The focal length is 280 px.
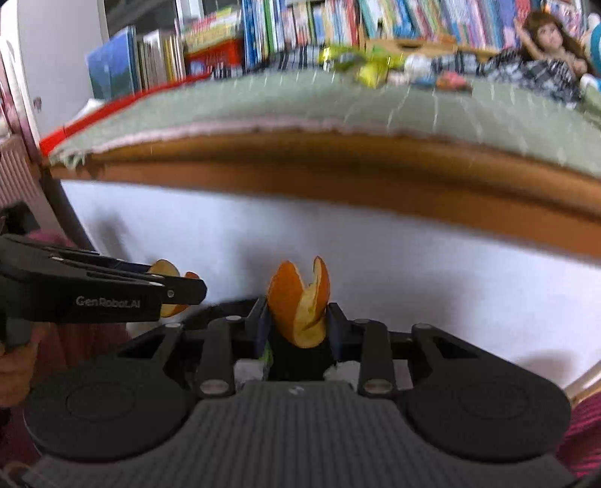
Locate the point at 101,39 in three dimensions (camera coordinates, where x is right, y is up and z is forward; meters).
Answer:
(-0.651, 0.672, 0.570)

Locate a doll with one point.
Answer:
(544, 45)

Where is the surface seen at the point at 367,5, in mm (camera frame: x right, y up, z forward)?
(195, 649, 552)

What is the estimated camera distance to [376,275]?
0.947 ft

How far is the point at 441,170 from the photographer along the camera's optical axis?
15.5 centimetres

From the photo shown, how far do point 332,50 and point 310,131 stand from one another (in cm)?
32.0

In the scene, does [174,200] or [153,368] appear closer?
[153,368]

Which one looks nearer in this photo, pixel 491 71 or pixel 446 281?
pixel 446 281

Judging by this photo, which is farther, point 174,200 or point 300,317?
point 174,200

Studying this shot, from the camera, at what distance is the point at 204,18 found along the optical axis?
0.686 meters

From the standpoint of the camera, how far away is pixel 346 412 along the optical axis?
48mm

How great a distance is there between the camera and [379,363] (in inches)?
2.63

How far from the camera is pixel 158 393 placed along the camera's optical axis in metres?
0.050

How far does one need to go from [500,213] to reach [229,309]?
0.358 meters

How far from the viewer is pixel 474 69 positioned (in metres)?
0.492

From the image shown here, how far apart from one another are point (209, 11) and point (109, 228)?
1033 millimetres

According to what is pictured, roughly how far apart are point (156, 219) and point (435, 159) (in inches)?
16.89

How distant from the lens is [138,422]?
40mm
